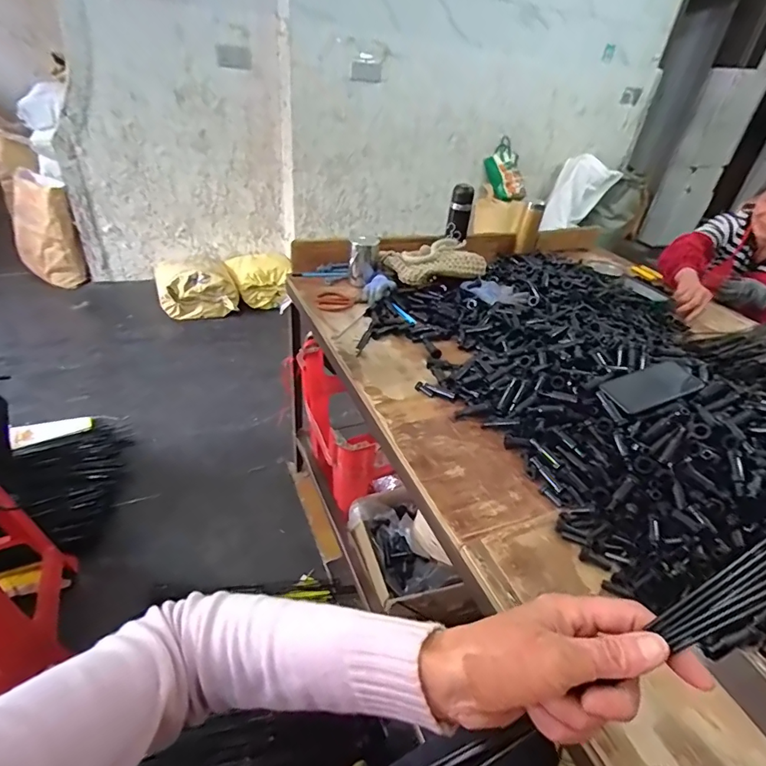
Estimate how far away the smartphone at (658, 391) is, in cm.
74.2
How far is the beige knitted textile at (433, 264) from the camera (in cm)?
119.0
